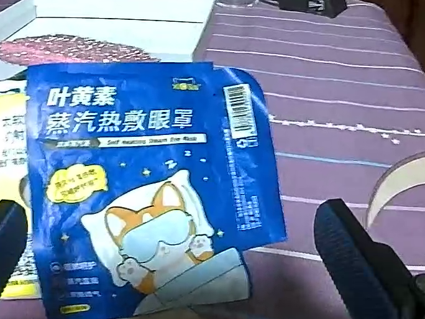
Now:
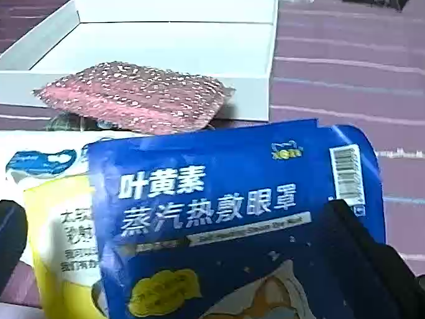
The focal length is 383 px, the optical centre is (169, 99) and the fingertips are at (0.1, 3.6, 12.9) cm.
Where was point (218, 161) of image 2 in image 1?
[127, 85]
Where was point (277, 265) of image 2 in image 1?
[173, 172]
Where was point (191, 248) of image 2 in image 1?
[100, 149]
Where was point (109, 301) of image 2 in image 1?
[32, 189]
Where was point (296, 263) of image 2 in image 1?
[191, 174]
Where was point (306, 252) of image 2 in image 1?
[201, 167]
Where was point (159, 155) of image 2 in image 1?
[81, 77]
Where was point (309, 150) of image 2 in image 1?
[206, 87]
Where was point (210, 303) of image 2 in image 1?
[114, 197]
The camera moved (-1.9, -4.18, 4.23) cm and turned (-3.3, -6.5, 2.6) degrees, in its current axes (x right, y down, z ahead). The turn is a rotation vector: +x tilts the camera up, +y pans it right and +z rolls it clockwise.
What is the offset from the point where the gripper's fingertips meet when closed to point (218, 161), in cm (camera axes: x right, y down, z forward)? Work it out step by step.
Same point in image 1: (127, 85)
Lens distortion: small
With the camera's turn undone = (127, 85) rotated by (3.3, 6.5, -2.6) degrees = (169, 64)
Shift in y = 64 - 161 = -97 px
Pixels from centre = 64 - 99 = -35 px
Depth = (focal length · move down - pixels from centre · move ahead) / shift = (383 · (-4.18) - (-35) · 4.23) / (-97) = (-1600.94 - (-148.05)) / (-97) = -1452.89 / (-97) = 15.0 cm
Right of the camera = (x - centre x) · depth / focal length = (218 - 169) · 15.0 / 383 = 1.9 cm
Down from the camera = (y - centre y) · depth / focal length = (161 - 99) · 15.0 / 383 = 2.4 cm
From the fingertips = (right, down, depth) - fingertips = (1.9, 2.4, 15.0) - (0.1, 3.6, 12.9) = (1.8, -1.2, 2.1) cm
Between the fingers? no
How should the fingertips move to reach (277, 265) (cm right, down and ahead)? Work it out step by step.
Same point in image 1: (173, 172)
Lens distortion: too large to triangulate
Depth by eye ≈ 13.7 cm
Right of the camera ≈ 4.3 cm
Down from the camera ≈ 6.5 cm
From the fingertips = (right, down, depth) - fingertips = (4.3, 6.5, 13.7) - (0.1, 3.6, 12.9) = (4.2, 2.9, 0.8) cm
Between the fingers? no
